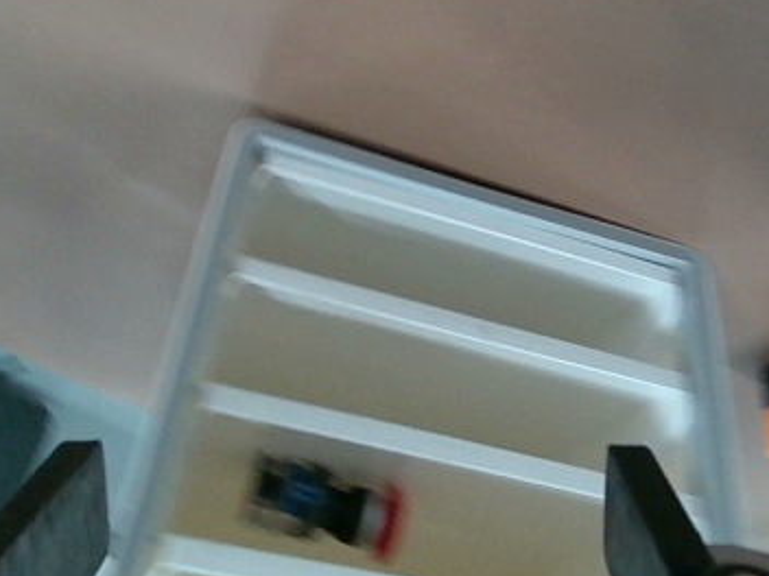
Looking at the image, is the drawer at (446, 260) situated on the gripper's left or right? Right, I think.
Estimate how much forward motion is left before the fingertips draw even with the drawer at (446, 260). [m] Approx. 0.341 m.
